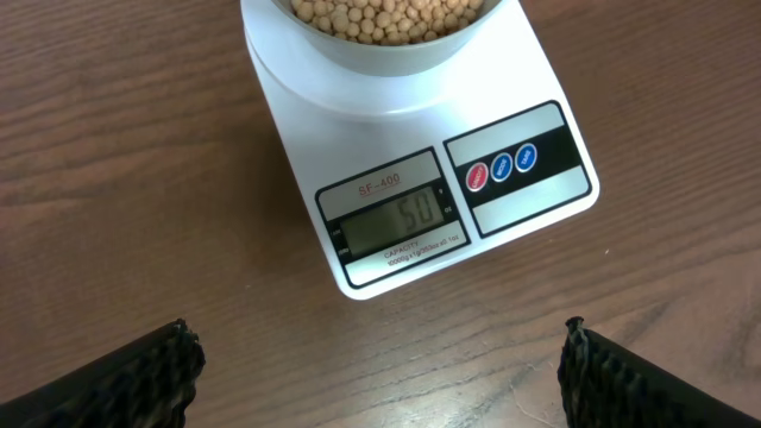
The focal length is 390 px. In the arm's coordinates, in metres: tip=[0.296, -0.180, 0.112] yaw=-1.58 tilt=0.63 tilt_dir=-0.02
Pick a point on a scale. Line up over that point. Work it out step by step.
Scale: pixel (440, 159)
Going straight down, the gripper lands at: (379, 314)
Gap right in the image ≈ 0.031 m
Gap up in the image ≈ 0.081 m
Image right, in the arm's axes = (cos(yaw), sin(yaw)) = (cos(-1.58), sin(-1.58)) = (-0.009, -1.000)
Image up, in the arm's axes = (-sin(yaw), cos(yaw)) = (1.000, -0.009)
Move = gap right * image right + gap up * image up = 0.031 * (-0.009, -1.000) + 0.081 * (1.000, -0.009) = (0.081, -0.032) m
Goal = tip + move = (0.296, -0.180) + (0.081, -0.032) = (0.377, -0.212) m
Length of the move = sqrt(0.081^2 + (-0.032)^2) = 0.087 m
Lined up to begin with (within 0.02 m)? 0.087 >= 0.02, so no
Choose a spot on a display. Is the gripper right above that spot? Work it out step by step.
Display: pixel (408, 214)
Going straight down, the gripper lands at: (379, 314)
Gap right in the image ≈ 0.015 m
Gap up in the image ≈ 0.052 m
Image right, in the arm's axes = (cos(yaw), sin(yaw)) = (cos(-1.58), sin(-1.58)) = (-0.009, -1.000)
Image up, in the arm's axes = (-sin(yaw), cos(yaw)) = (1.000, -0.009)
Move = gap right * image right + gap up * image up = 0.015 * (-0.009, -1.000) + 0.052 * (1.000, -0.009) = (0.052, -0.015) m
Goal = tip + move = (0.296, -0.180) + (0.052, -0.015) = (0.348, -0.195) m
Length of the move = sqrt(0.052^2 + (-0.015)^2) = 0.054 m
Lined up (within 0.02 m)? 0.054 >= 0.02, so no
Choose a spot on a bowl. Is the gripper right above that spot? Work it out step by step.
Bowl: pixel (387, 61)
Going straight down, the gripper lands at: (379, 314)
Gap right in the image ≈ 0.002 m
Gap up in the image ≈ 0.113 m
Image right, in the arm's axes = (cos(yaw), sin(yaw)) = (cos(-1.58), sin(-1.58)) = (-0.009, -1.000)
Image up, in the arm's axes = (-sin(yaw), cos(yaw)) = (1.000, -0.009)
Move = gap right * image right + gap up * image up = 0.002 * (-0.009, -1.000) + 0.113 * (1.000, -0.009) = (0.113, -0.003) m
Goal = tip + move = (0.296, -0.180) + (0.113, -0.003) = (0.409, -0.183) m
Length of the move = sqrt(0.113^2 + (-0.003)^2) = 0.113 m
Lined up (within 0.02 m)? 0.113 >= 0.02, so no
